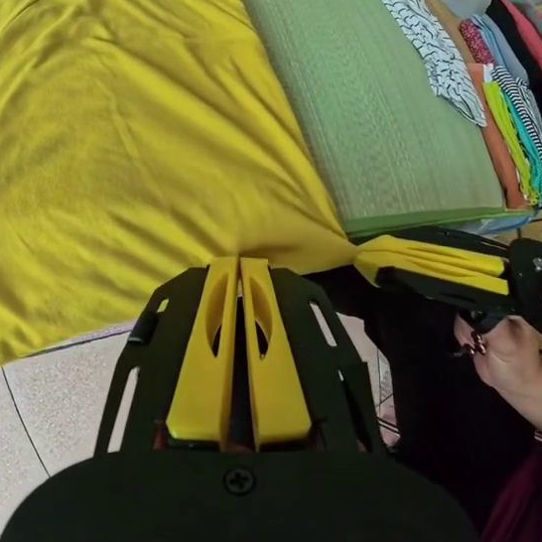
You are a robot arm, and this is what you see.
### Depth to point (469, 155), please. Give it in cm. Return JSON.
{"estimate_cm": 55.0}

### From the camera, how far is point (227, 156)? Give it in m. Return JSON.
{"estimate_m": 0.218}

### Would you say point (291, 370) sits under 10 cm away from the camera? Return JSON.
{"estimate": true}

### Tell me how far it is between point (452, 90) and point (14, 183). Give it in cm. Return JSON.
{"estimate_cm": 78.8}

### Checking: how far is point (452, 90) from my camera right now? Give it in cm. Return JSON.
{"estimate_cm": 49.3}

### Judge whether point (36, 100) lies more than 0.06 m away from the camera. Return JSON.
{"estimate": true}

